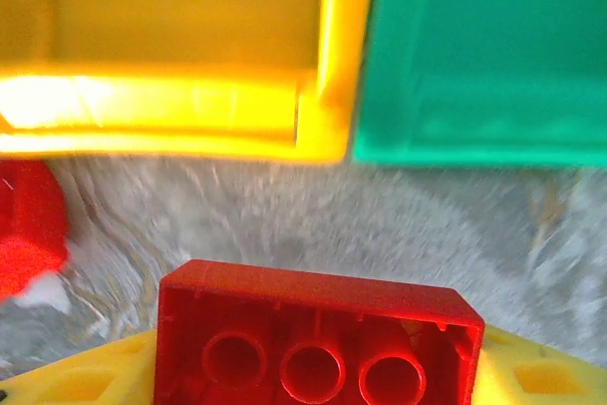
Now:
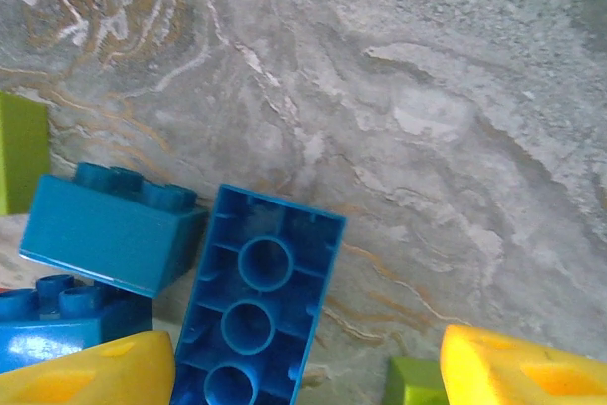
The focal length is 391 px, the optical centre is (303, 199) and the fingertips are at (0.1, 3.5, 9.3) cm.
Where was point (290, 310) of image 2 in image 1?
out of view
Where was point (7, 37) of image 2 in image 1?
[52, 340]
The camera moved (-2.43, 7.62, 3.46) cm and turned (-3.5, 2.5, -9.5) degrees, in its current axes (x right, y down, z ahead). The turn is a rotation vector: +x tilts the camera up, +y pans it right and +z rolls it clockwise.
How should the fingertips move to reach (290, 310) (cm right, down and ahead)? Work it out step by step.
In image 1: out of view, so can't triangulate
Depth ≈ 10.4 cm
Right of the camera = (x - centre x) × depth / focal length = (290 - 303) × 10.4 / 391 = -0.3 cm
Down from the camera = (y - centre y) × depth / focal length = (310 - 199) × 10.4 / 391 = 3.0 cm
From the fingertips = (right, down, depth) - fingertips = (-0.3, 3.0, 10.4) - (0.1, 3.5, 9.3) = (-0.4, -0.5, 1.1) cm
Between the fingers? maybe
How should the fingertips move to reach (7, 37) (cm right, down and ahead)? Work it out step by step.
In image 1: (52, 340)
Lens distortion: small
Corrected for the turn = (52, 340) rotated by (3.5, -2.5, 9.5) degrees = (13, 273)
Parallax in y = 273 - 37 = 236 px
Pixels from centre = 273 - 199 = 74 px
Depth = (focal length × move down - pixels from centre × move ahead) / parallax = (391 × 7.62 - 74 × 3.46) / 236 = (2979.42 - 256.04) / 236 = 2723.38 / 236 = 11.5 cm
Right of the camera = (x - centre x) × depth / focal length = (7 - 303) × 11.5 / 391 = -8.7 cm
Down from the camera = (y - centre y) × depth / focal length = (37 - 199) × 11.5 / 391 = -4.8 cm
From the fingertips = (right, down, depth) - fingertips = (-8.7, -4.8, 11.5) - (0.1, 3.5, 9.3) = (-8.8, -8.3, 2.2) cm
Between the fingers? no
